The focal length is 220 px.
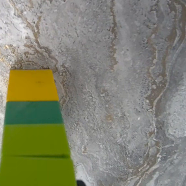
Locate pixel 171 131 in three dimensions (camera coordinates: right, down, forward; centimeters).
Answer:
(6.8, 3.2, 23.1)

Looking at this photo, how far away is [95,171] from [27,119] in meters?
0.138

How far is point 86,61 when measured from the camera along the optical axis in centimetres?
16.6

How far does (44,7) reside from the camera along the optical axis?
136mm

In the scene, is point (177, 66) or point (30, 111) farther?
point (177, 66)

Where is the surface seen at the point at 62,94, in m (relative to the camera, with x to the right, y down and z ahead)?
(-0.026, 0.000, 0.175)

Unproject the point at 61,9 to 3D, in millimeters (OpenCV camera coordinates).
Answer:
(-22, -52, 140)

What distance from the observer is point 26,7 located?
133 millimetres

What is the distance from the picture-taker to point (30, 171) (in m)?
0.089

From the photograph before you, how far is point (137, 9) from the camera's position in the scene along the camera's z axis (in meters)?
0.158

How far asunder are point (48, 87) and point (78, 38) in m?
0.041

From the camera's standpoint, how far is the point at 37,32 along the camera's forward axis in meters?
0.143

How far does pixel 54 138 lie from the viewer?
10.8 centimetres

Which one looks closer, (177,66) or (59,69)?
(59,69)

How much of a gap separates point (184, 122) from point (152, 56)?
7.8 centimetres

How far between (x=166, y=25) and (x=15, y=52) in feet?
0.362

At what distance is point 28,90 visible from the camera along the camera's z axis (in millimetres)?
134

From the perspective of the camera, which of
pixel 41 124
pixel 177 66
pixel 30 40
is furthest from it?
pixel 177 66

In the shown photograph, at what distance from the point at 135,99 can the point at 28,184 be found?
5.21 inches

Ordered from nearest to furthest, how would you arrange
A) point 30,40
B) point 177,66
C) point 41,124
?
point 41,124 < point 30,40 < point 177,66

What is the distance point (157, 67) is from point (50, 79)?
0.290 ft

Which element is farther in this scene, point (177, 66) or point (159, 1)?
point (177, 66)

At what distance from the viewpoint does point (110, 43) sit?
6.49 inches
